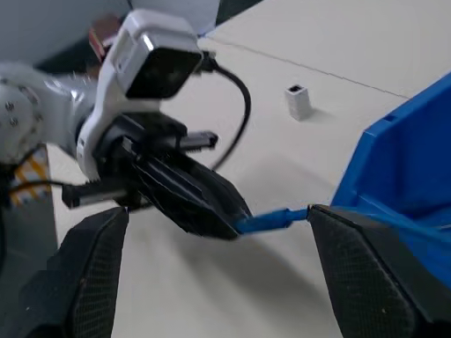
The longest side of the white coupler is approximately 41 mm.
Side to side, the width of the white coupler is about 24 mm.
